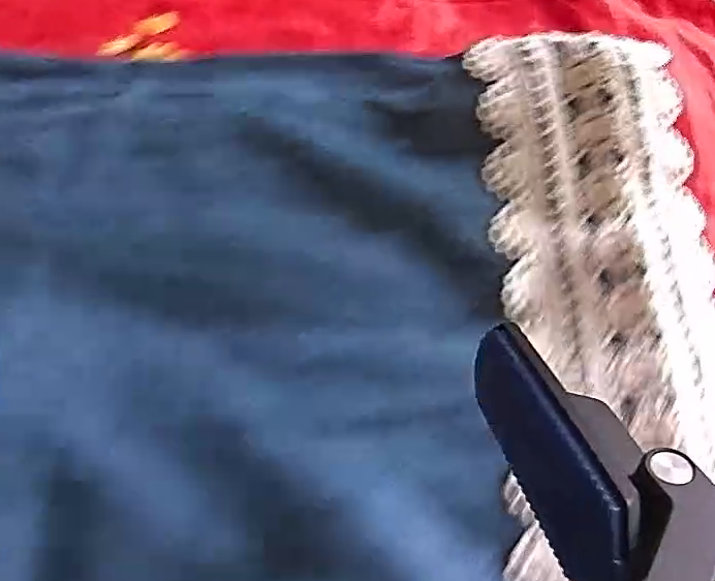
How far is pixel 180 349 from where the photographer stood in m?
0.16

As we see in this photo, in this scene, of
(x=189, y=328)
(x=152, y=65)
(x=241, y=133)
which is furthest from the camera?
(x=152, y=65)

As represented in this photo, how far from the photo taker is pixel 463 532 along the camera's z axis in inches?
5.49

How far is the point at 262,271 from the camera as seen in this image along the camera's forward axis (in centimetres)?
17.5

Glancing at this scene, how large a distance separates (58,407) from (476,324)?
0.365 ft

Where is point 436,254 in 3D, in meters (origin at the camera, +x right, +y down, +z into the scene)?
(0.022, -0.009, 0.177)

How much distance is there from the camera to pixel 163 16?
258 mm

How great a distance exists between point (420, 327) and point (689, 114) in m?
0.14

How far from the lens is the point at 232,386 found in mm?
159

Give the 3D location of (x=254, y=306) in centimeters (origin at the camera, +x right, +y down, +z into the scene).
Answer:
(-2.7, 0.4, 17.1)

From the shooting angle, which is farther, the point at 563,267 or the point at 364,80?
the point at 364,80

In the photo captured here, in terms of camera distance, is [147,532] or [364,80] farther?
[364,80]

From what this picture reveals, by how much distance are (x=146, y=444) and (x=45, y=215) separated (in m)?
0.08

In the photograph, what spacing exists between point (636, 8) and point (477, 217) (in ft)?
0.49

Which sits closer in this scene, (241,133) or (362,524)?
(362,524)

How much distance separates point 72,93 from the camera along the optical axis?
20.8 cm

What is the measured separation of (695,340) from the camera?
0.15 metres

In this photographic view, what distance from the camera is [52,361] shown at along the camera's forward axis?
15.8 cm

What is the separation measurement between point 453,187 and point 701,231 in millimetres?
80

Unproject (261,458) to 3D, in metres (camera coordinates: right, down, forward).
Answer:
(-0.022, 0.041, 0.149)

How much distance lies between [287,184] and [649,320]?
4.37 inches

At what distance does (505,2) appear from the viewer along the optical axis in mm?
256

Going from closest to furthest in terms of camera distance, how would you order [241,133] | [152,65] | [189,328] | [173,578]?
[173,578]
[189,328]
[241,133]
[152,65]
